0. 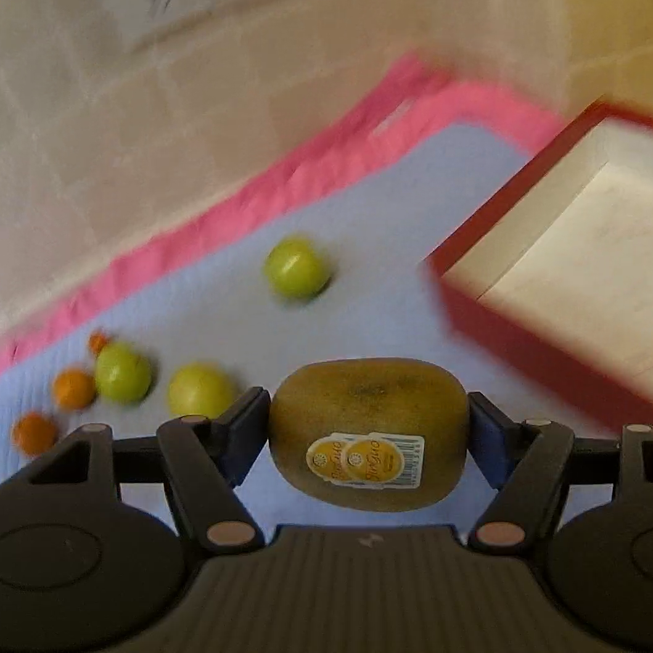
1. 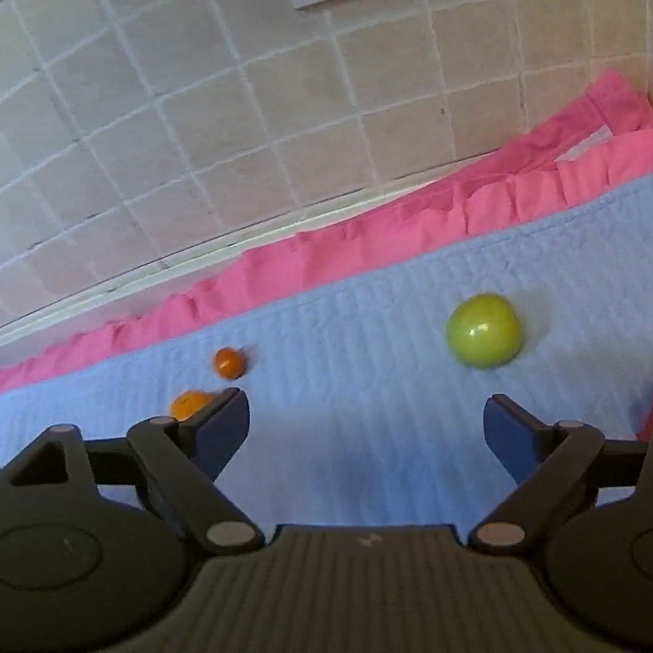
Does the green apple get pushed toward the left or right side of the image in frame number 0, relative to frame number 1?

left

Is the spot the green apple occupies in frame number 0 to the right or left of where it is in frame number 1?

left

